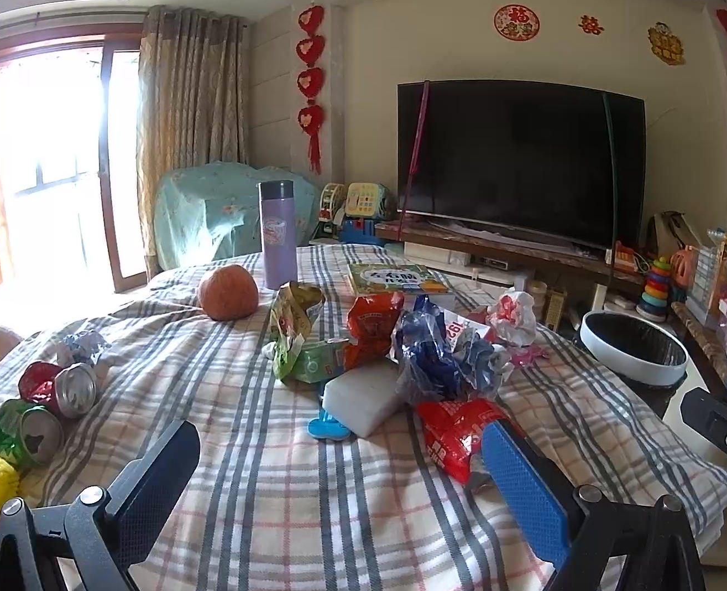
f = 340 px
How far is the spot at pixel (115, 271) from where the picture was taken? The distance between the lens and the spot at pixel (115, 271) is 201.7 centimetres.
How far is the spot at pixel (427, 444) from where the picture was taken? The distance between the lens and the spot at pixel (427, 444) is 25.3 centimetres.
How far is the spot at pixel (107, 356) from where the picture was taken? The distance between the lens and the spot at pixel (107, 356) is 33.5 centimetres.
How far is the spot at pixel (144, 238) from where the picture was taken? The distance between the lens and the spot at pixel (144, 238) is 200.2 centimetres.
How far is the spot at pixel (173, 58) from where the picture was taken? The distance between the lens and the spot at pixel (173, 58) is 174.3 centimetres.
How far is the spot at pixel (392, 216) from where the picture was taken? The distance between the lens and the spot at pixel (392, 216) is 188.1 centimetres.
